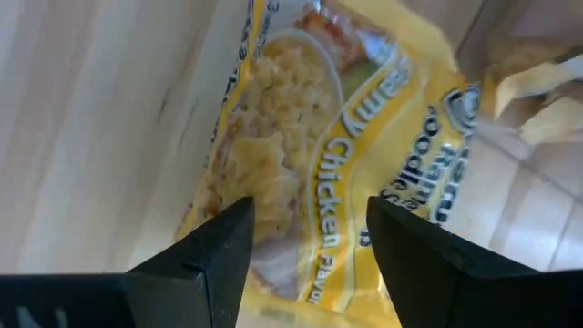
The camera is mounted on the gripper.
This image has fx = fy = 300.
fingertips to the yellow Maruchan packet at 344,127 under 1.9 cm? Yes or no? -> No
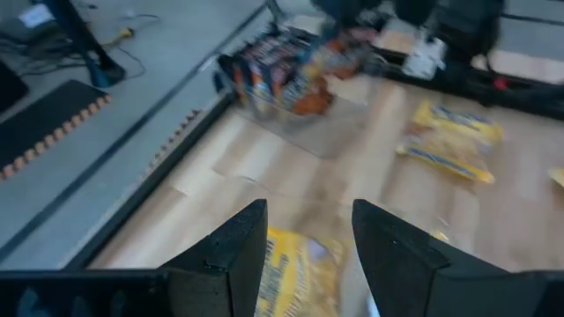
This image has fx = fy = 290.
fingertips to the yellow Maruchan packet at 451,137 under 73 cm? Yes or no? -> Yes
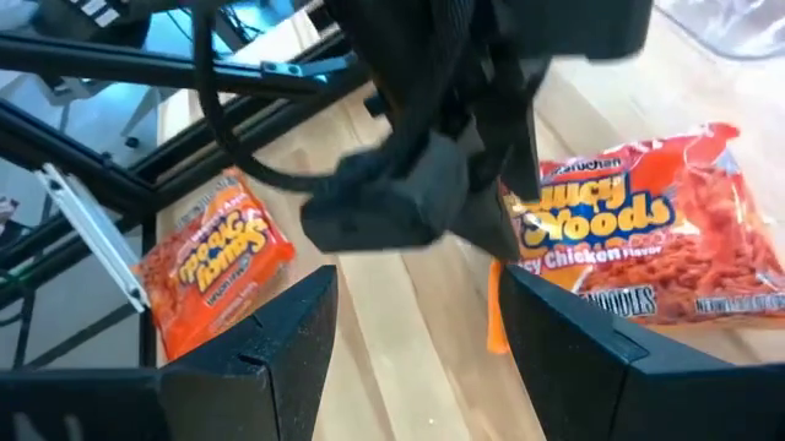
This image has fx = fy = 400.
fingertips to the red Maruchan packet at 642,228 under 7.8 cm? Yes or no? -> No
